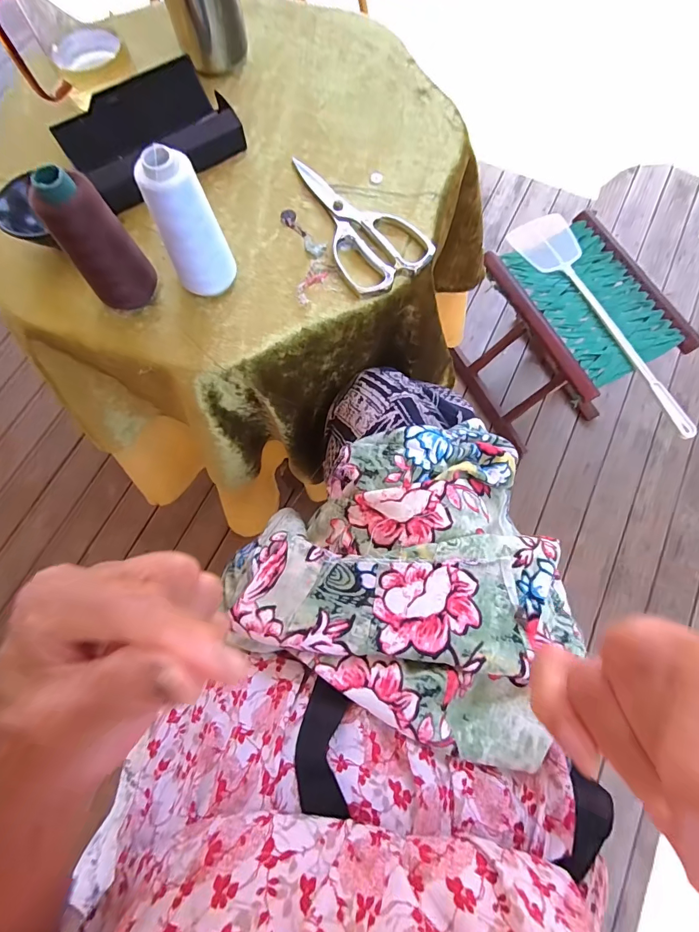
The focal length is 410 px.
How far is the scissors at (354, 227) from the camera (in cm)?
38.8
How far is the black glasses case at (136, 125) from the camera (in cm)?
40.2
